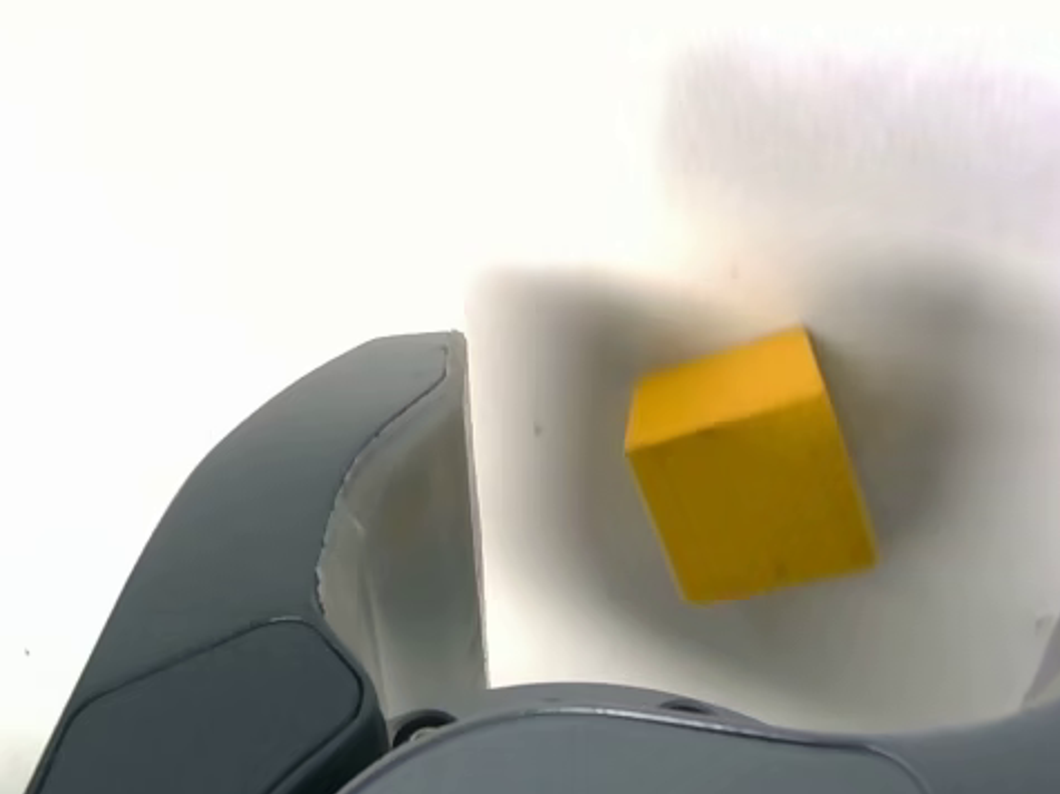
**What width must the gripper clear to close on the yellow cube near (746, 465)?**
Width-wise, the yellow cube near (746, 465) comes in at 4.1 cm.

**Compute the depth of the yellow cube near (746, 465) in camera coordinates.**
The yellow cube near (746, 465) sits 17.9 cm from the camera.

